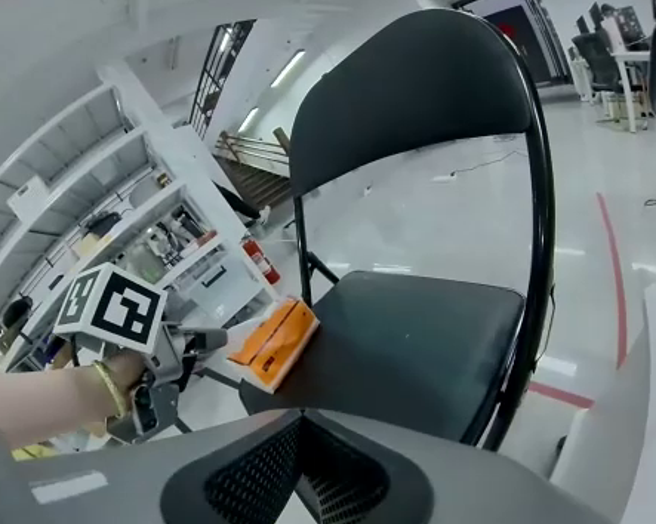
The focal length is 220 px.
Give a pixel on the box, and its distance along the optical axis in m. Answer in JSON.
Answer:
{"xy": [273, 339], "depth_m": 0.334}

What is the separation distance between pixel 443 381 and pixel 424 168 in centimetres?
285.7

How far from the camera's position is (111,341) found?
119 mm

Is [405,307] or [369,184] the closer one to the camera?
[405,307]

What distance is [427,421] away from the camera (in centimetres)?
19.4

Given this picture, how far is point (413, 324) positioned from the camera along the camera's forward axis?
31.7 cm

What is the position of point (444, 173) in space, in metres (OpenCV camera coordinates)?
(1.156, -0.891, 2.095)

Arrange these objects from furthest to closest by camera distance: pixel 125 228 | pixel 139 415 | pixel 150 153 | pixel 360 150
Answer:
pixel 150 153, pixel 125 228, pixel 360 150, pixel 139 415

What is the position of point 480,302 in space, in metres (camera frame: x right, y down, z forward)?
(0.222, 0.052, 0.292)

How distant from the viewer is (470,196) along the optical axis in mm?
1503

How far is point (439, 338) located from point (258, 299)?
1543 millimetres

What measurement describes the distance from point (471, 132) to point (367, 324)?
0.300 meters

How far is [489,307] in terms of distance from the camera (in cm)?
27.8

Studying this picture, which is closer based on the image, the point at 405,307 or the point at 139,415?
the point at 139,415

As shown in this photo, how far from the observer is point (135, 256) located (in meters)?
1.012

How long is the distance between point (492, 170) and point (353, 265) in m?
1.466

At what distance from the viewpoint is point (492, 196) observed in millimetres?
1351

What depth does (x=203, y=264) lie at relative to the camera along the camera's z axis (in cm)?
131.0
